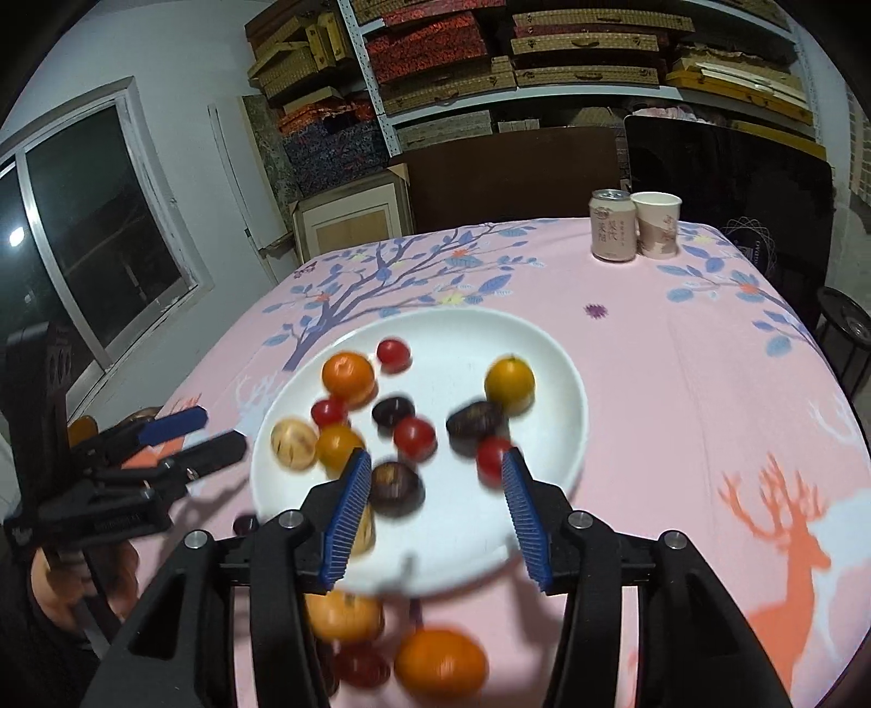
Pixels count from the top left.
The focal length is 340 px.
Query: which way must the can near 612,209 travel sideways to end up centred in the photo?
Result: left
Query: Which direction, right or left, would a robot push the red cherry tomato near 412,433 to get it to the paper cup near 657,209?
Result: right
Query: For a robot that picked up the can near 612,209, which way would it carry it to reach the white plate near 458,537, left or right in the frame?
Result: left
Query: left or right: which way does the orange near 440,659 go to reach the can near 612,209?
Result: right
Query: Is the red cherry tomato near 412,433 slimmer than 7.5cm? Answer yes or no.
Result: yes
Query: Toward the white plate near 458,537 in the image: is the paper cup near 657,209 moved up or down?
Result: down
